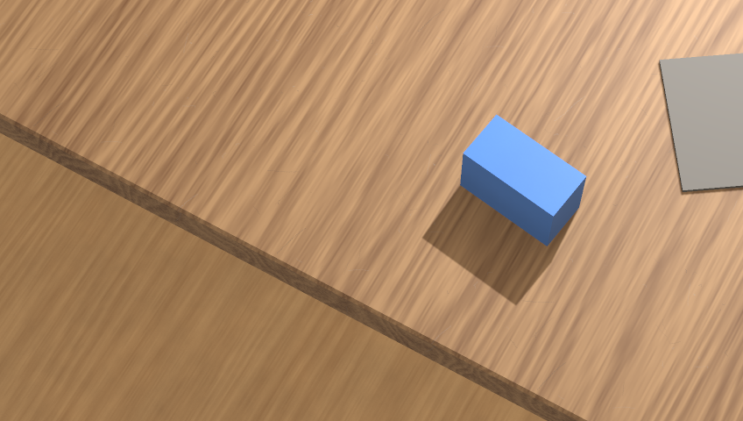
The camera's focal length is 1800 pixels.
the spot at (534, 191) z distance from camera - 1036 mm
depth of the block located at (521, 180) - 1039 mm
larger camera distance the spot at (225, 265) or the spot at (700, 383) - The spot at (225, 265)
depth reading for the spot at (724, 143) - 1094 mm
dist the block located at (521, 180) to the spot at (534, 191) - 10 mm
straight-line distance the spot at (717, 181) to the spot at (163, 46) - 352 mm
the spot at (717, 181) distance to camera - 1083 mm
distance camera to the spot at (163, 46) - 1127 mm
